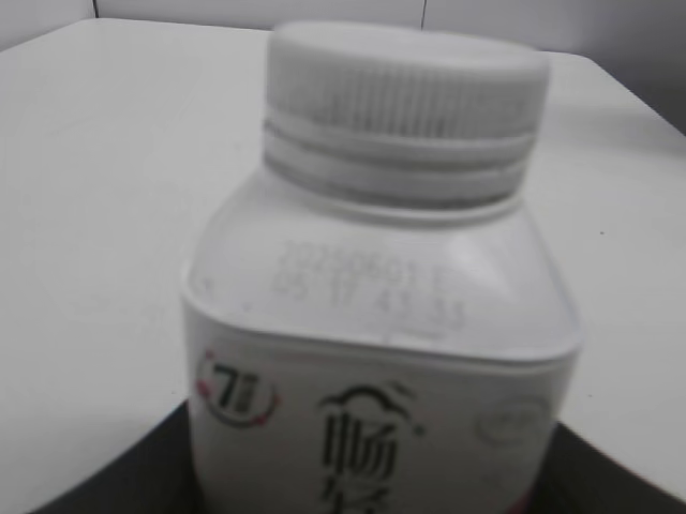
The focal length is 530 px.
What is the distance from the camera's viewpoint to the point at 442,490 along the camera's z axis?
0.227ft

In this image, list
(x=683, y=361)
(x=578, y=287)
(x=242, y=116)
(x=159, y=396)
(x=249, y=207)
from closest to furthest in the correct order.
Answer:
(x=159, y=396)
(x=683, y=361)
(x=578, y=287)
(x=249, y=207)
(x=242, y=116)

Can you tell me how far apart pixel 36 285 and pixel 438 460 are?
20.4 centimetres

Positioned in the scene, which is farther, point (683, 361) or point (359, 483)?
point (683, 361)

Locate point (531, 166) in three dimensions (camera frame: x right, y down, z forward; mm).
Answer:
(123, -48, 347)

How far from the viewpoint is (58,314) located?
20.4 cm

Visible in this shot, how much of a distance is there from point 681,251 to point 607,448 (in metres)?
0.15

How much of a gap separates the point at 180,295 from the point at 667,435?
0.597ft

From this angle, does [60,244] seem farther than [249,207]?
No

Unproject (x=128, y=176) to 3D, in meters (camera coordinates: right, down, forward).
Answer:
(-0.123, -0.036, 0.304)

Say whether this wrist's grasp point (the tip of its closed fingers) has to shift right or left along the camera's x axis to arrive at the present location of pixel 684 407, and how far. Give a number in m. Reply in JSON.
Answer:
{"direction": "right", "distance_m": 0.115}

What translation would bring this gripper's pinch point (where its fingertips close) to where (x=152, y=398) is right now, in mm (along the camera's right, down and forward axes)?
(-65, 17, 53)

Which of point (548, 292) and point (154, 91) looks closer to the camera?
point (548, 292)

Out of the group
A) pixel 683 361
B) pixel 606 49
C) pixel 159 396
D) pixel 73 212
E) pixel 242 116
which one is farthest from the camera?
pixel 606 49

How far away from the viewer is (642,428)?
6.85 inches

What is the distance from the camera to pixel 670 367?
0.20 meters

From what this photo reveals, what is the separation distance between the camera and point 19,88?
413 millimetres

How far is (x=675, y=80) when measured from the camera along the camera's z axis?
2.033ft

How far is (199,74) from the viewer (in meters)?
0.47

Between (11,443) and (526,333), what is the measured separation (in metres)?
0.18

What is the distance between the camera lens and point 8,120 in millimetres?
359

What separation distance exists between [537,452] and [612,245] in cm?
22.0

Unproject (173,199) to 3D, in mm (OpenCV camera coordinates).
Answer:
(-91, -21, 283)

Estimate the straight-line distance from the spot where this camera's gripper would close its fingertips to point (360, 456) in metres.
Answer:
0.05

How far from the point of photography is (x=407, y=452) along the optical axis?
67 millimetres

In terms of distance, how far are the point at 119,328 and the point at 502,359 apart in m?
0.15

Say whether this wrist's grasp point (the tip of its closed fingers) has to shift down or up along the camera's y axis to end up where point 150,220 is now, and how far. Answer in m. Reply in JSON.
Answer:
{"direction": "up", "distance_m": 0.045}
